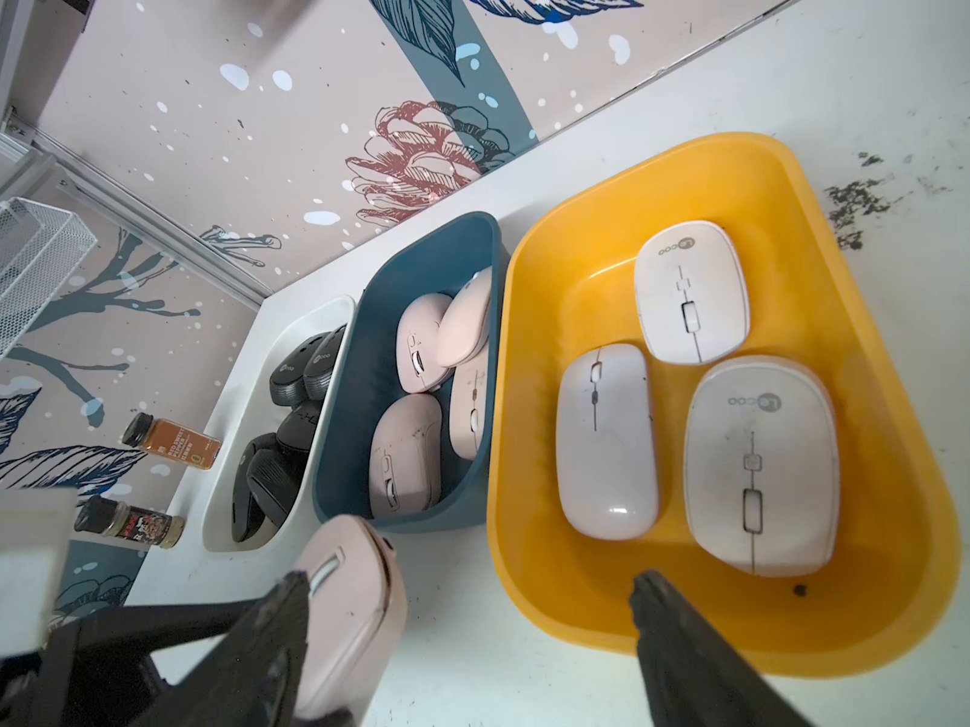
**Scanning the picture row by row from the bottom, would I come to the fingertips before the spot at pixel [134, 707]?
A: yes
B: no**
B

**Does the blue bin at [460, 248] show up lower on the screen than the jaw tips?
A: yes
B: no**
B

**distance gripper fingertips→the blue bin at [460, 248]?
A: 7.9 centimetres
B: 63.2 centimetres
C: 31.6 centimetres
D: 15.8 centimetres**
C

